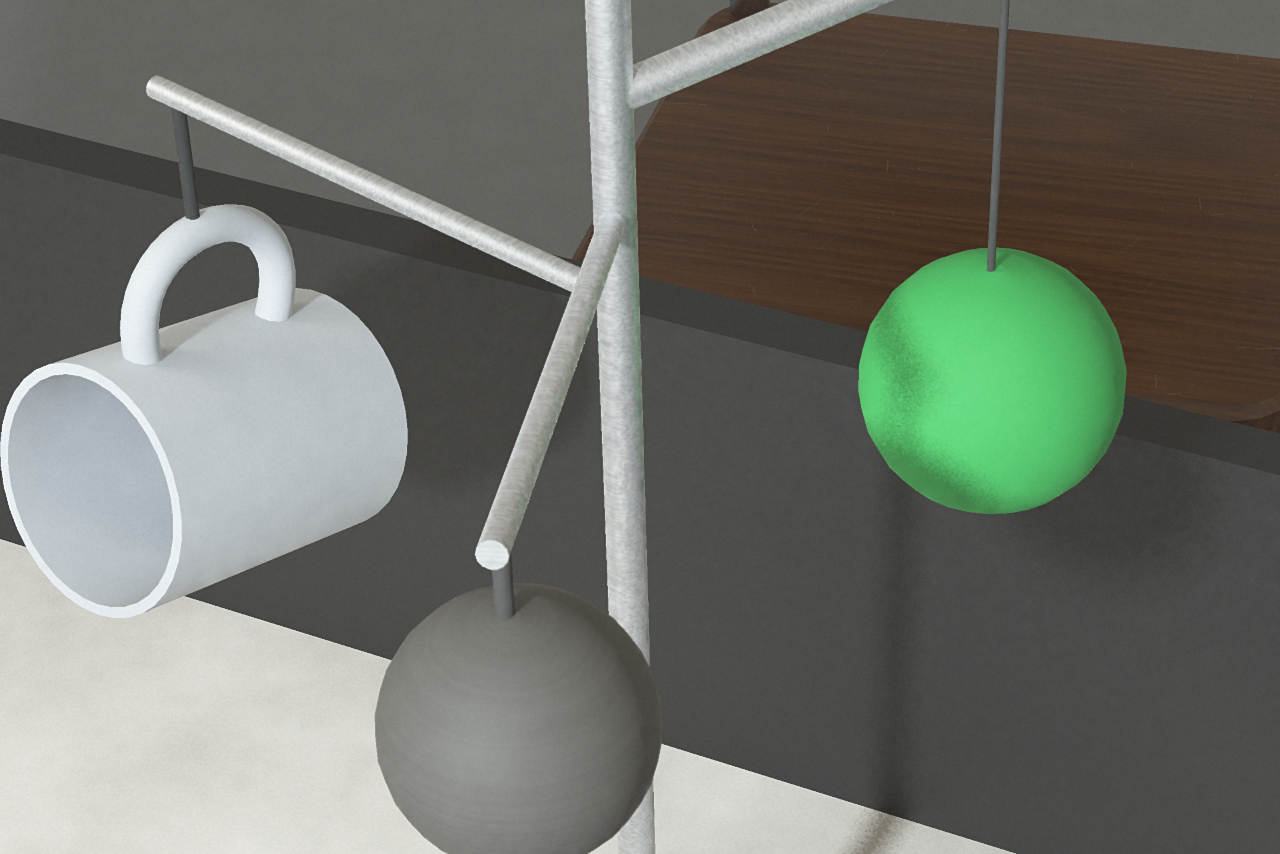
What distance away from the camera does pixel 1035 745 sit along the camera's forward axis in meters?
0.967

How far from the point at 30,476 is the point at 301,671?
0.928 ft

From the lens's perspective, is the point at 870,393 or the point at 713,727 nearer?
the point at 870,393

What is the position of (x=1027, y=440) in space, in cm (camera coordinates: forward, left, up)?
(72.2, -9.3, -0.3)

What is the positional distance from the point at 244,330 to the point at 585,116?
2.083 m

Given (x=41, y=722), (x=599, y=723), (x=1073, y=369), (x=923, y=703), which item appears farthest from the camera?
(x=41, y=722)

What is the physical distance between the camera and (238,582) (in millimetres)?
1101

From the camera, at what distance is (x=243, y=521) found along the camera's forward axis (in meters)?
0.787

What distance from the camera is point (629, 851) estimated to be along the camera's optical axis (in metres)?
0.789

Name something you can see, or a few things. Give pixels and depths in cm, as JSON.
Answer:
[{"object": "mug", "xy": [223, 423], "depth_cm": 78.1}]

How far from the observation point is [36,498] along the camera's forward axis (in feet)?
2.671

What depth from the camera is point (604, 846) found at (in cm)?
100.5

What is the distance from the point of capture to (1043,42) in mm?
2018

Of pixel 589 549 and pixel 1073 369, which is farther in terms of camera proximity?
pixel 589 549

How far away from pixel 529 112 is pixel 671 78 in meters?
2.236

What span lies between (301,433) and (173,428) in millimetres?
42

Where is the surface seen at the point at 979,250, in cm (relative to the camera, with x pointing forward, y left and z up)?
(74.5, -8.4, 4.4)

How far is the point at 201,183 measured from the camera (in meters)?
1.014
